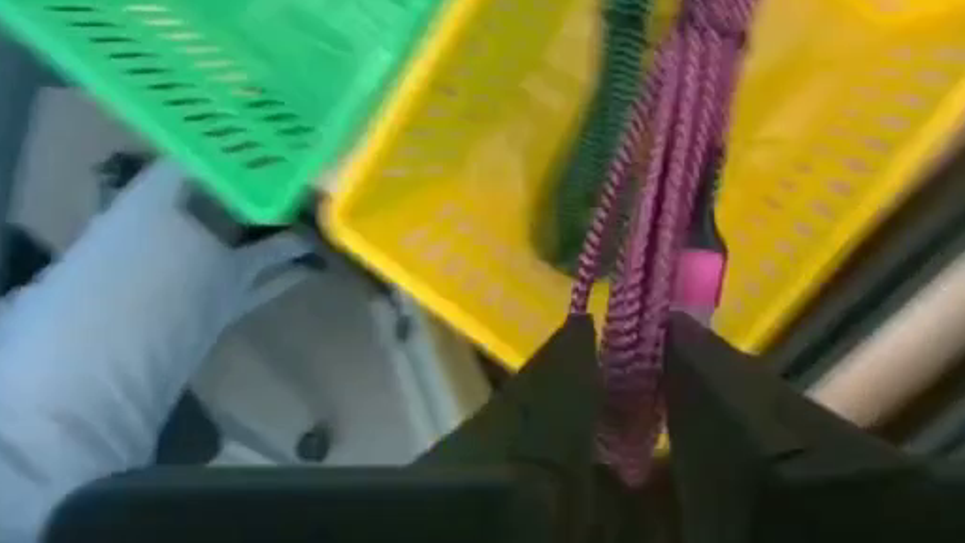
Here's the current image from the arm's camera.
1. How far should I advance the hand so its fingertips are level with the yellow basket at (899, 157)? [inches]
1.8 inches
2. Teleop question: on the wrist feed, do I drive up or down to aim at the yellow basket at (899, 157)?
up
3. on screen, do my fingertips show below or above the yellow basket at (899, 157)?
below
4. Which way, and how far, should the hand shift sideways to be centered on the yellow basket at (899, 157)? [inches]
right by 2.6 inches
